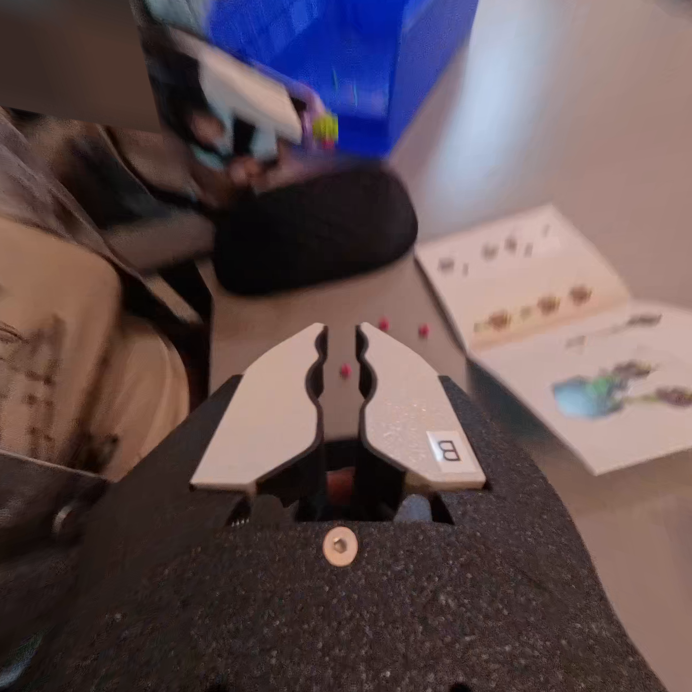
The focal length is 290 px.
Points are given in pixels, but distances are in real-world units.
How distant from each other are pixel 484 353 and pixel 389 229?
12.2 centimetres

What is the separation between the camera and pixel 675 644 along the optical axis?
133 millimetres

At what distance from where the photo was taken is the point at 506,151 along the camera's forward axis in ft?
0.916

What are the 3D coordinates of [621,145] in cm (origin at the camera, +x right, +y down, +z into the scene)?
(24.7, -17.9, 26.0)

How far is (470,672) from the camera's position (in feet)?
0.124

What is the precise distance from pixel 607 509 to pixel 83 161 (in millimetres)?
405

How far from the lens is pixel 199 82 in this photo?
147mm

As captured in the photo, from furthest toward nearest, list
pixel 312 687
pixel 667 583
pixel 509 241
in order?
pixel 509 241 > pixel 667 583 > pixel 312 687

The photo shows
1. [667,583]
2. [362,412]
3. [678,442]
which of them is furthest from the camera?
[667,583]

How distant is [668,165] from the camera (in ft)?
0.795

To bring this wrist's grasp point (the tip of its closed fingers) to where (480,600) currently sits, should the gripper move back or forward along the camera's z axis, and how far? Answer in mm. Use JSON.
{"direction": "back", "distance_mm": 101}

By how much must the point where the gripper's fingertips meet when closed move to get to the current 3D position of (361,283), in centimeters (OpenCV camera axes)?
(1.5, -4.3, 9.5)

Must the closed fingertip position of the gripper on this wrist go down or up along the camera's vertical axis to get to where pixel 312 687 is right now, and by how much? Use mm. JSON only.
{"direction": "down", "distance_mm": 52}

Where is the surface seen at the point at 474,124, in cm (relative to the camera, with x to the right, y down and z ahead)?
(13.4, -23.0, 30.2)

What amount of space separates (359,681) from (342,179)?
0.304 m

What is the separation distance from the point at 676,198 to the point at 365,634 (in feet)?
1.164

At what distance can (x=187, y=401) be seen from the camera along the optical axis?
276 mm

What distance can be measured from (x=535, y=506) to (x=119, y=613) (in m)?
0.075

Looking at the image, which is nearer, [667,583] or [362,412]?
[362,412]

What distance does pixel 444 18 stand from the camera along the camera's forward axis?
0.274m

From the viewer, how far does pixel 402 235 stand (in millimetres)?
233

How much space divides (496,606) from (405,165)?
336 mm

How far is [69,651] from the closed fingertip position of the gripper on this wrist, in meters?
0.122

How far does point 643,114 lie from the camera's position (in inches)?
10.70

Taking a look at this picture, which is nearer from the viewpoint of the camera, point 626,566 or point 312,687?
point 312,687

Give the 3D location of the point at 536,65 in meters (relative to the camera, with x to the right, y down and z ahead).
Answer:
(0.216, -0.319, 0.330)
